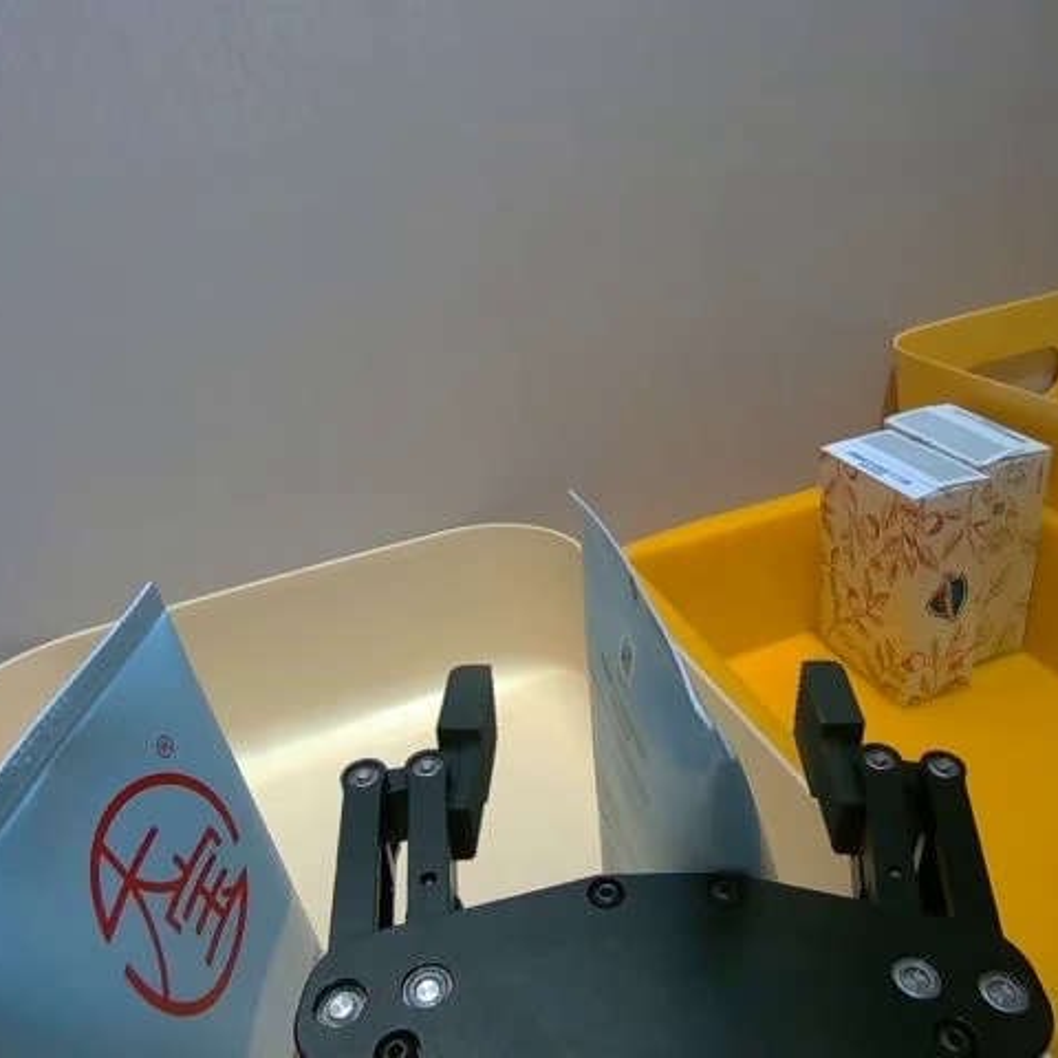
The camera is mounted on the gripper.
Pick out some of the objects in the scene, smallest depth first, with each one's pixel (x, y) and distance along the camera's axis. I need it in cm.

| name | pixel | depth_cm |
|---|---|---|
| floral cardboard box | [900, 594] | 33.8 |
| floral cardboard box | [1006, 512] | 34.3 |

